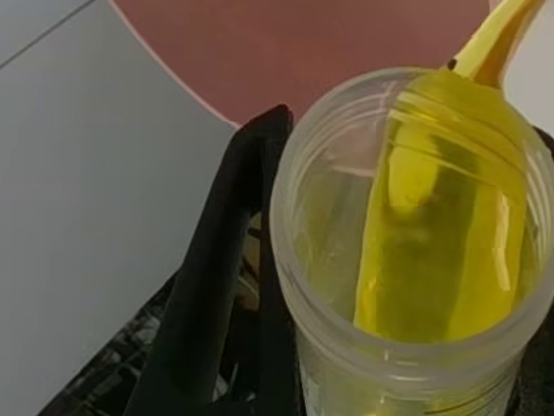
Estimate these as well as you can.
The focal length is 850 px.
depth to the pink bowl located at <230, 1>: 28.3 cm
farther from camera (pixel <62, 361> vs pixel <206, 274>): Pixel <62, 361>
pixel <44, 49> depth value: 43.0 cm
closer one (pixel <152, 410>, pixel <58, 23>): Pixel <152, 410>
